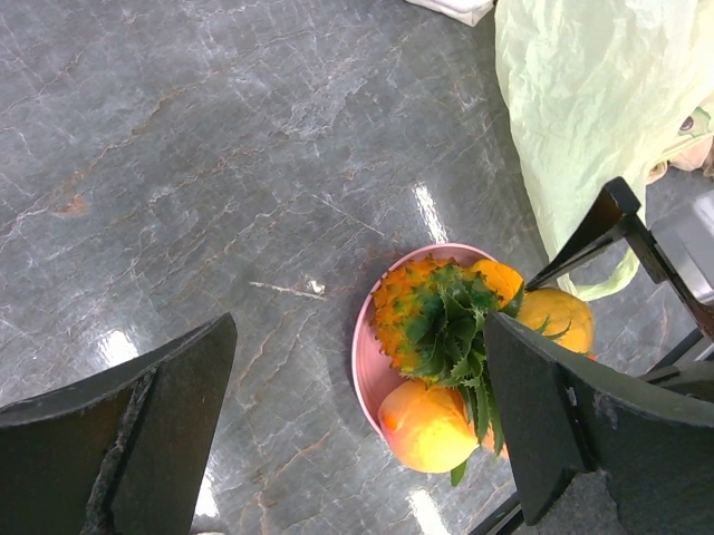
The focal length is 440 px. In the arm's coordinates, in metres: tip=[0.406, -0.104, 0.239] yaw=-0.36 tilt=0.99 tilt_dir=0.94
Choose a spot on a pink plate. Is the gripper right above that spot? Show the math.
Pink plate: pixel (375, 379)
Spot straight below the gripper: (256, 306)
Error right in the picture ~ 0.104 m
Error up in the picture ~ -0.067 m
Picture right, in the arm's axes = (cos(yaw), sin(yaw)) = (cos(-0.36), sin(-0.36)) = (0.936, -0.352)
Picture up, in the arm's axes = (-sin(yaw), cos(yaw)) = (0.352, 0.936)
Move = error right * picture right + error up * picture up = 0.104 * (0.936, -0.352) + (-0.067) * (0.352, 0.936) = (0.074, -0.099) m
Target = tip + move = (0.406, -0.104) + (0.074, -0.099) = (0.480, -0.203) m
Distance to move = sqrt(0.074**2 + (-0.099)**2) = 0.124 m
Lined up (within 0.02 m)? 0.124 >= 0.02, so no
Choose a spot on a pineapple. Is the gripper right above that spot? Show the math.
Pineapple: pixel (432, 303)
Spot straight below the gripper: (256, 306)
Error right in the picture ~ 0.104 m
Error up in the picture ~ 0.003 m
Picture right, in the arm's axes = (cos(yaw), sin(yaw)) = (cos(-0.36), sin(-0.36)) = (0.936, -0.352)
Picture up, in the arm's axes = (-sin(yaw), cos(yaw)) = (0.352, 0.936)
Move = error right * picture right + error up * picture up = 0.104 * (0.936, -0.352) + 0.003 * (0.352, 0.936) = (0.098, -0.034) m
Target = tip + move = (0.406, -0.104) + (0.098, -0.034) = (0.504, -0.138) m
Distance to move = sqrt(0.098**2 + (-0.034)**2) = 0.104 m
Lined up (within 0.02 m)? 0.104 >= 0.02, so no
